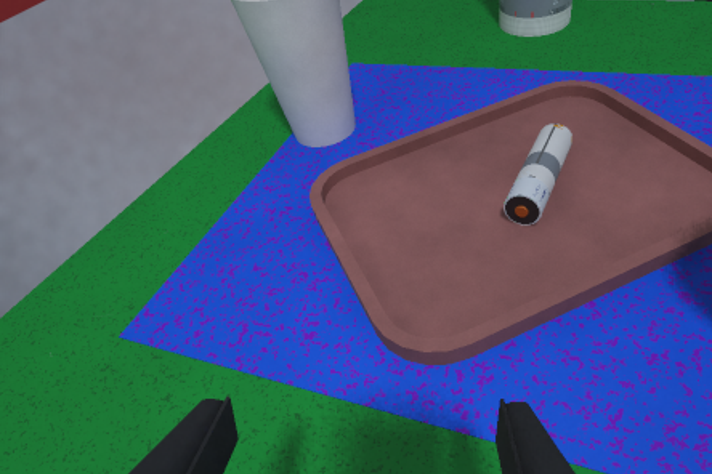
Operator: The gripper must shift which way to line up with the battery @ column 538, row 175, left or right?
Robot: Right.
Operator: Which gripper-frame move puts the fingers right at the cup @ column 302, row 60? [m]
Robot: 0.058 meters left, 0.068 meters up and 0.250 meters forward.
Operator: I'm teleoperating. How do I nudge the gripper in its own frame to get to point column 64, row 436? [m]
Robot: 0.151 meters left, 0.085 meters down and 0.085 meters forward.
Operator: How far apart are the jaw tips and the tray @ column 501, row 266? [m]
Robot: 0.160 meters.
